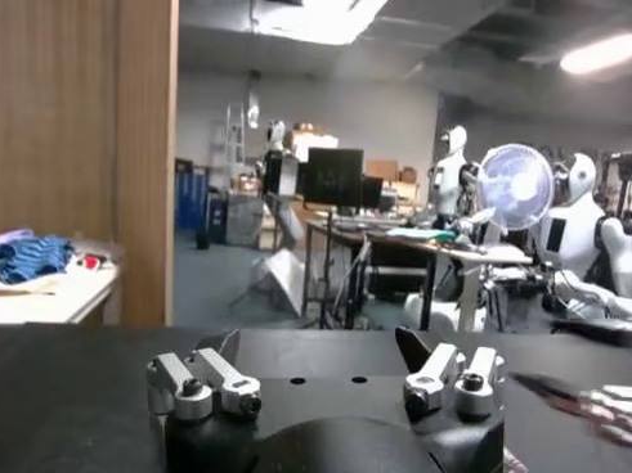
Operator: Let me know the depth of the surface at (219, 237). [metres]
Robot: Maybe 6.79 m.
Operator: Which one is less deep in the scene, the surface at (597, 244) or the surface at (288, 314)?
Robot: The surface at (597, 244) is closer.
Operator: From where the camera sits, does the surface at (595, 300) lie nearer than the surface at (81, 99)?
Robot: no
Operator: Tell me the distance between the camera and the surface at (247, 270). [metres]
Robot: The depth is 4.86 m.
Operator: If you stretched a string from the surface at (288, 314) straight to the surface at (247, 270), how long would it be, in metres?
Robot: 1.56 m
Operator: camera to the surface at (563, 369) distance pls
[metres]
Robot: Around 0.63 m.
Operator: Find the distance between the surface at (219, 237) and the surface at (595, 300). [metres]
Robot: ~5.76 m
Operator: Distance of the surface at (81, 99) relative to the surface at (597, 244), in metres?
Robot: 2.13 m
